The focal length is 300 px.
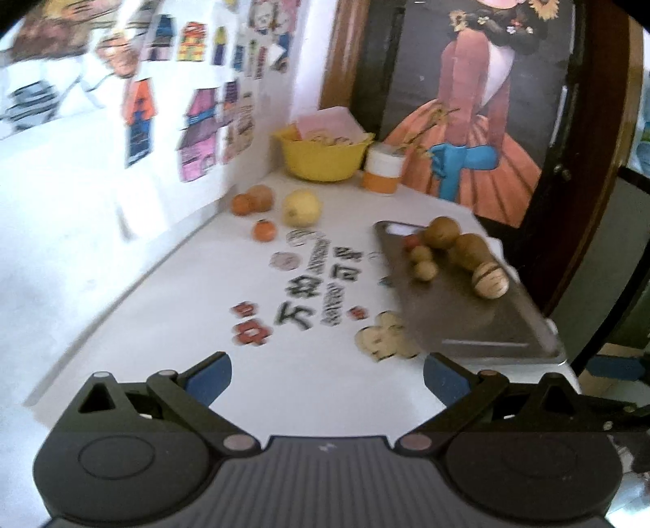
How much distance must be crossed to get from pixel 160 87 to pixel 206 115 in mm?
90

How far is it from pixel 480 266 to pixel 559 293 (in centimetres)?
77.5

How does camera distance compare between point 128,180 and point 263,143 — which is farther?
point 263,143

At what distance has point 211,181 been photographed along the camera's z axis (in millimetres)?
355

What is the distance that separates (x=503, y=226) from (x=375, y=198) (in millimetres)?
670

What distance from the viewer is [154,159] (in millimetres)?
241

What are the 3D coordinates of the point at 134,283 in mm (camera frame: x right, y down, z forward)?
(-198, 2, 264)

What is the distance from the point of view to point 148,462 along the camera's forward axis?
0.145ft

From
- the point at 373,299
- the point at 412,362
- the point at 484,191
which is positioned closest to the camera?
the point at 412,362

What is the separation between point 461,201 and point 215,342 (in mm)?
970

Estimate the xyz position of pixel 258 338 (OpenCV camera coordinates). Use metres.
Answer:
(-0.058, 0.048, 0.246)

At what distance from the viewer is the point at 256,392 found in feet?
0.661

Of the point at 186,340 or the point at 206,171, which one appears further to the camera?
the point at 206,171

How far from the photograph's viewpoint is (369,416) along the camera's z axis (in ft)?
0.661

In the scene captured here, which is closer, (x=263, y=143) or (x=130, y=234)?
(x=130, y=234)

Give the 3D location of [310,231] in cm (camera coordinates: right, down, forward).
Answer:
(-2.3, -7.3, 43.0)

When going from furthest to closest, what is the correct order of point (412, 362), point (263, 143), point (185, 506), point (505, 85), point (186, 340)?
point (505, 85) > point (263, 143) > point (412, 362) > point (186, 340) > point (185, 506)

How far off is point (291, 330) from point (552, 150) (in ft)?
3.620

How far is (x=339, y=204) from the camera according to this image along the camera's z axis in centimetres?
53.9

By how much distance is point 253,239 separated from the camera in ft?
1.263

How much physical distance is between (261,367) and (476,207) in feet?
3.259

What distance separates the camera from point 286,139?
1.970ft

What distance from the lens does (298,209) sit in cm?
40.2
